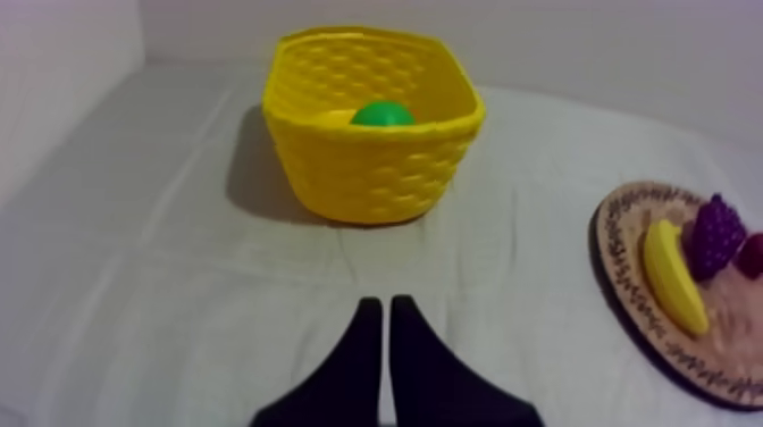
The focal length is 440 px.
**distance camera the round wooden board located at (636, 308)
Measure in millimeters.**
349 mm.

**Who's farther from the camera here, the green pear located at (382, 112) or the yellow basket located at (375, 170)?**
The green pear.

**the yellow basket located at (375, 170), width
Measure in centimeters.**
18 cm.

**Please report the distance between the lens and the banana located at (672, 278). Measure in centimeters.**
35 cm.

